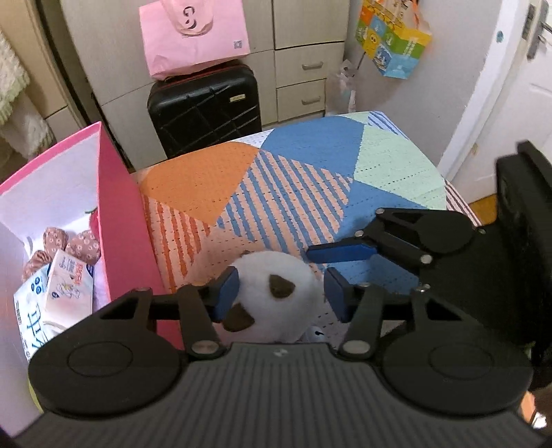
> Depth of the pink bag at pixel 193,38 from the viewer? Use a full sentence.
The range from the camera to the pink bag at pixel 193,38 is 603 millimeters.
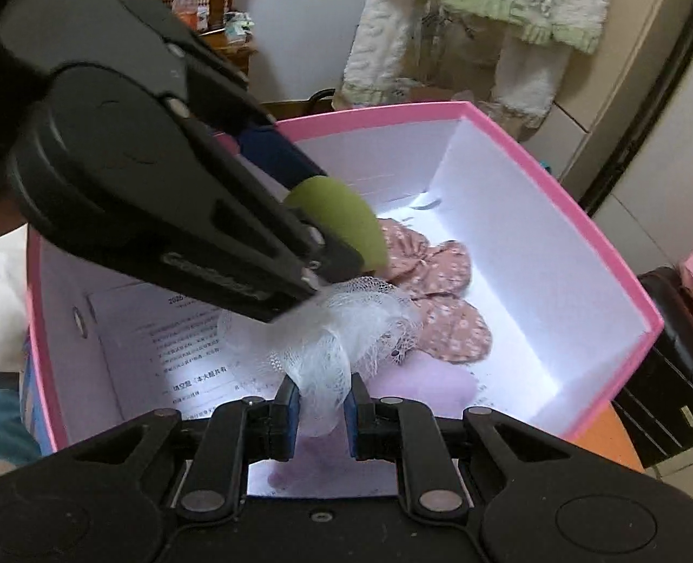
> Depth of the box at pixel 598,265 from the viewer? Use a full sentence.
The range from the camera to the box at pixel 598,265 is 217 millimeters.
